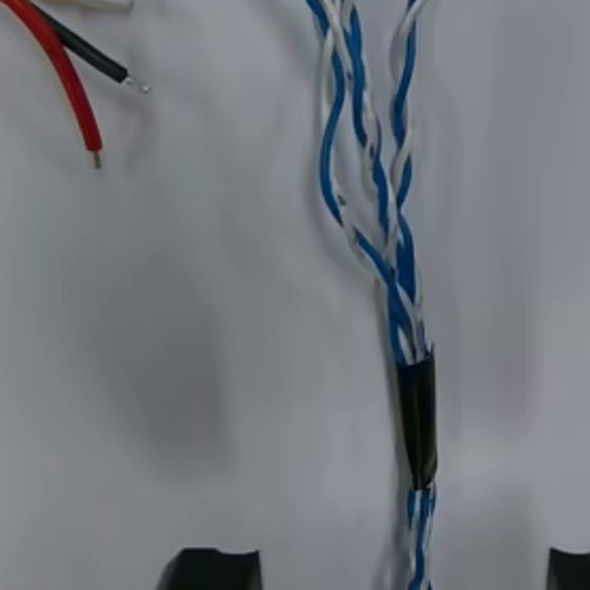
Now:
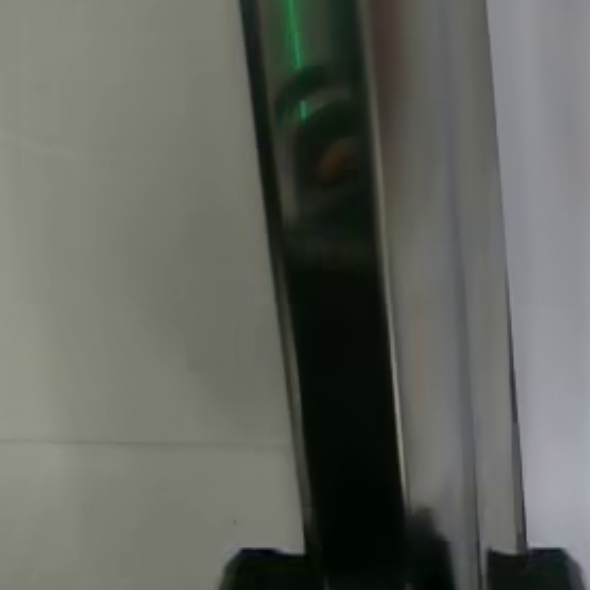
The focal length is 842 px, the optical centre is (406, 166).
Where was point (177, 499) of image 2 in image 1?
out of view
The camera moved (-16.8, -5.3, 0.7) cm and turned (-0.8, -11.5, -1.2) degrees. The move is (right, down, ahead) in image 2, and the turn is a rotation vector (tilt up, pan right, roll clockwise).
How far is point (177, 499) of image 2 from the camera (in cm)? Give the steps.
Match in image 1: out of view, so can't triangulate
Depth by eye ≈ 12.6 cm
